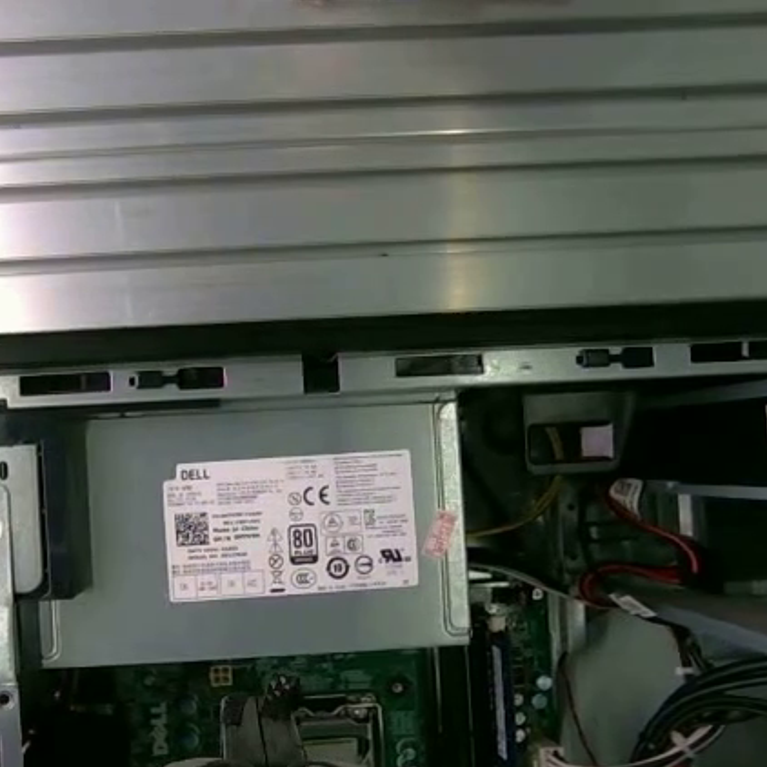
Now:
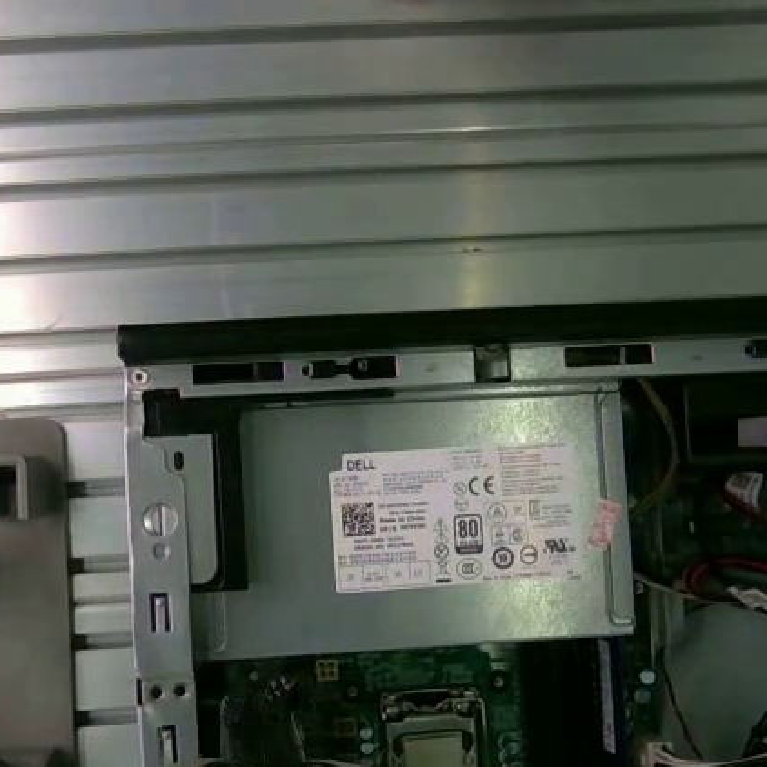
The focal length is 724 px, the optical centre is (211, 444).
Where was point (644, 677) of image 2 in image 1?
[541, 682]
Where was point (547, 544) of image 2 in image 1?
[383, 554]
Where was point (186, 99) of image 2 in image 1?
[91, 105]
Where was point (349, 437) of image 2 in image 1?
[184, 447]
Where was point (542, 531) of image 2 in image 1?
[378, 541]
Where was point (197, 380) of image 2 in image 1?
[24, 391]
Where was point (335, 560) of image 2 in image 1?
[168, 570]
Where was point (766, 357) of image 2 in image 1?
[596, 366]
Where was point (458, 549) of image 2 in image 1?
[293, 559]
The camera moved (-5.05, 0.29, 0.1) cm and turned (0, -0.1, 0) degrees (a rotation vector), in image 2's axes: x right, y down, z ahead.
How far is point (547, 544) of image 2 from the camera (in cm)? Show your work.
Match in image 1: (383, 554)
Lens distortion: small
Without the rotation = (383, 554) rotated by (0, 0.1, 0) degrees = (384, 554)
Shift in x = 384 - 547 = -163 px
Pixels from centre = 384 - 211 = 173 px
Depth = (focal length * move right - pixels from centre * move ahead) / shift = (724 * (-5.05) - 173 * 0.1) / (-163) = (-3656.2 - 17.3) / (-163) = -3673.5 / (-163) = 22.5 cm
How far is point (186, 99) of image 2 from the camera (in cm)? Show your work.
Match in image 1: (91, 105)
Lens distortion: small
Without the rotation = (91, 105) rotated by (0, 0.1, 0) degrees = (92, 105)
Shift in x = 92 - 186 = -94 px
Pixels from centre = 92 - 211 = -119 px
Depth = (focal length * move right - pixels from centre * move ahead) / shift = (724 * (-5.05) - (-119) * 0.1) / (-94) = (-3656.2 - (-11.9)) / (-94) = -3644.3 / (-94) = 38.8 cm
